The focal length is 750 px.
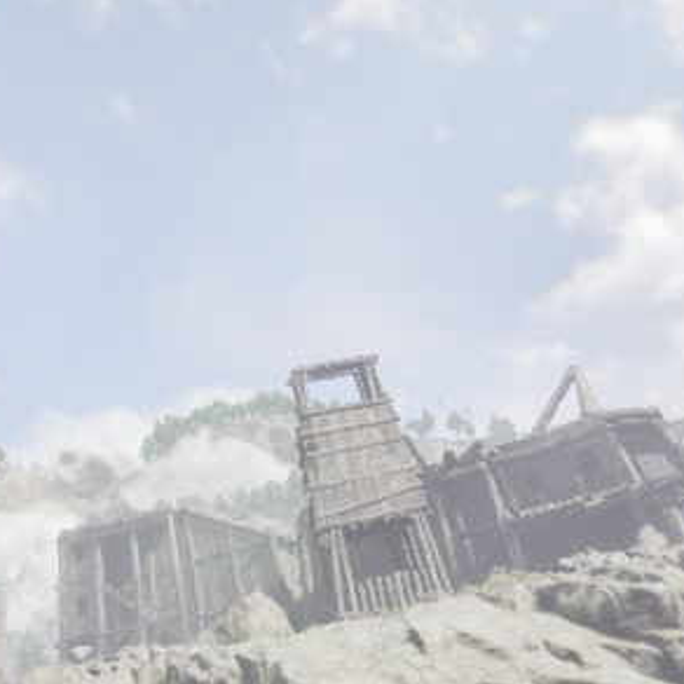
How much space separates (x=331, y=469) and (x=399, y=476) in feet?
7.45

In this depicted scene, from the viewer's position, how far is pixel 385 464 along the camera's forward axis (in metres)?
26.1

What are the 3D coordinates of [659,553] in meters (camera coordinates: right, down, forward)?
(8.62, 5.71, 22.07)

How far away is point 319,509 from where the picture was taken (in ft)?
83.2

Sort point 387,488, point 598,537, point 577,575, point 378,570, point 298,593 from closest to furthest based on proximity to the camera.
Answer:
point 577,575 → point 387,488 → point 598,537 → point 378,570 → point 298,593

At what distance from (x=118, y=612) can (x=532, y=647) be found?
33.1 metres

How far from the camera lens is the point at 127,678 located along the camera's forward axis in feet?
59.9

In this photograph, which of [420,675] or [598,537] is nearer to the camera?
[420,675]

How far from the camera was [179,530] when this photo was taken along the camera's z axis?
149 ft

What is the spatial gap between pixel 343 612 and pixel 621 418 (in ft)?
47.8

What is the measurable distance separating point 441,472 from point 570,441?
17.8 ft

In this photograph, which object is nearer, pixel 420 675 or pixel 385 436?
pixel 420 675

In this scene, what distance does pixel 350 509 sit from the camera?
82.9ft

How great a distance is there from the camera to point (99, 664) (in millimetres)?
18582

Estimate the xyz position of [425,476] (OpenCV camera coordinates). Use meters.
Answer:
(3.41, 5.61, 33.19)

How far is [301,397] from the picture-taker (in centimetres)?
2702

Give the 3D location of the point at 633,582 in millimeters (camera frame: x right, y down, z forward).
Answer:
(6868, 5619, 19219)

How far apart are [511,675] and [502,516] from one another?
1436 centimetres

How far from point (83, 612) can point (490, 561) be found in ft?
83.6

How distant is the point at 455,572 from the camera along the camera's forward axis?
100 ft

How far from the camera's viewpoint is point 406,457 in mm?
26295

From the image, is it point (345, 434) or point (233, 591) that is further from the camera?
point (233, 591)

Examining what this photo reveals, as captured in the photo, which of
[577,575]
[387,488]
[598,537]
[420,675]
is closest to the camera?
[420,675]
